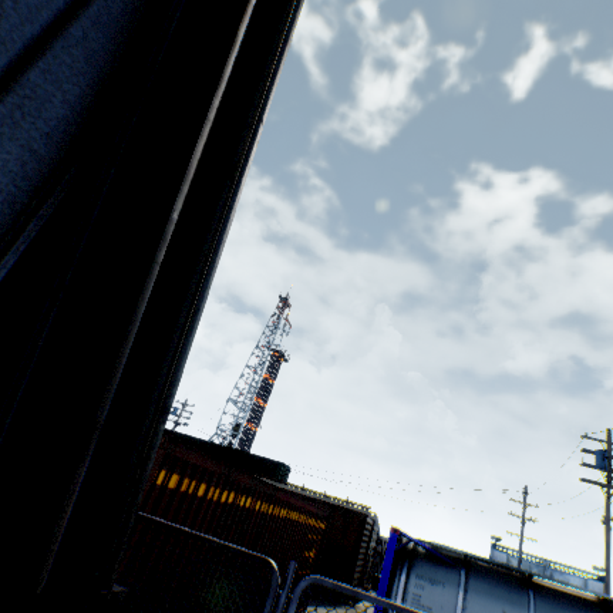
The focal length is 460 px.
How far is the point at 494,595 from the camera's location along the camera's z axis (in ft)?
33.4

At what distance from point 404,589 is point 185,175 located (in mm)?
11113

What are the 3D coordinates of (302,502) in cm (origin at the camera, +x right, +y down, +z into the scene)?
(-2, 513, 1223)

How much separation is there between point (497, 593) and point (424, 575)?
164 cm

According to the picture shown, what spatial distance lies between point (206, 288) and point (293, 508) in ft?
33.9

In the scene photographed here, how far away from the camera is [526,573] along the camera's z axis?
10.8 m

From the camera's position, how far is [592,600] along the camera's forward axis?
32.9 feet

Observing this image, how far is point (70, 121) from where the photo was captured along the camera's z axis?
2.07m

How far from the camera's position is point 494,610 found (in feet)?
32.8

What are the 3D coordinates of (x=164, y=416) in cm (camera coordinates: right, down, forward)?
(-73, 57, 250)

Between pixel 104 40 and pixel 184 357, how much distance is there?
5.19 ft

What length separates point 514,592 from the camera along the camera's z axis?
1018cm

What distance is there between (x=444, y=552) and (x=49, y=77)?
491 inches

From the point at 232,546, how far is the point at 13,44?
4.34m

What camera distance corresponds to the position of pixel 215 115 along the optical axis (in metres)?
2.82

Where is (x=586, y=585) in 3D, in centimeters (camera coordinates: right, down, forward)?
(3003, 2956, 4688)

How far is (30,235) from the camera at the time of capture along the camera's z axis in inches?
79.5

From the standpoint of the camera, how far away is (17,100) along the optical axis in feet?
6.07
